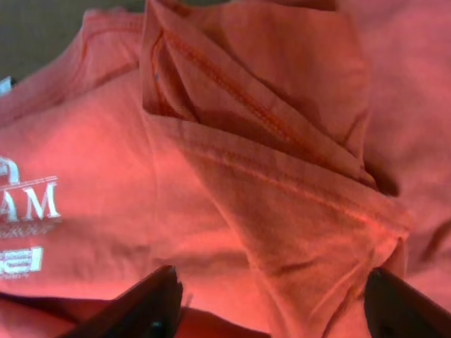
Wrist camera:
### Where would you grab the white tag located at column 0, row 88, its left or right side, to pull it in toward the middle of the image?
right

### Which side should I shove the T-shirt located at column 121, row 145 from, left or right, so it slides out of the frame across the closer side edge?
right

